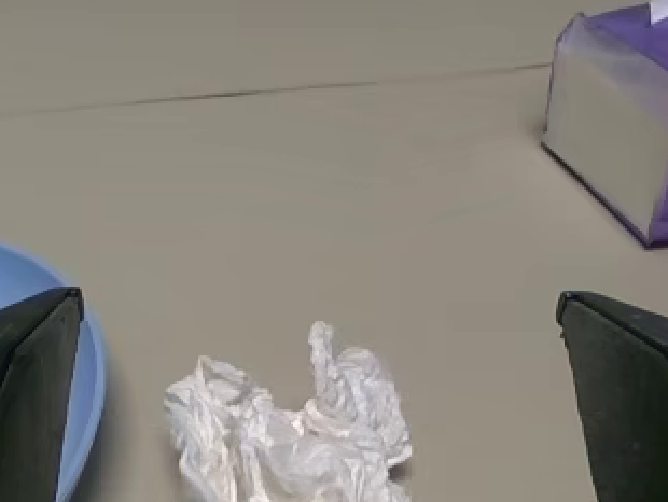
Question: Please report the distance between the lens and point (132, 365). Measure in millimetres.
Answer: Around 255 millimetres.

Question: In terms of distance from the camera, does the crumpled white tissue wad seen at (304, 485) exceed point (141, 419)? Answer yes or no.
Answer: No.

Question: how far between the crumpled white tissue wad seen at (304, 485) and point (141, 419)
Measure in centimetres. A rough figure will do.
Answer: Straight line: 8 centimetres.

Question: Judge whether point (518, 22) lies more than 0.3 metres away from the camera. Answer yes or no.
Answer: Yes.

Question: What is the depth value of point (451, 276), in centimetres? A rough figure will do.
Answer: It's roughly 29 centimetres from the lens.

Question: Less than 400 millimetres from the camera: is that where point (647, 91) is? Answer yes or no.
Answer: Yes.

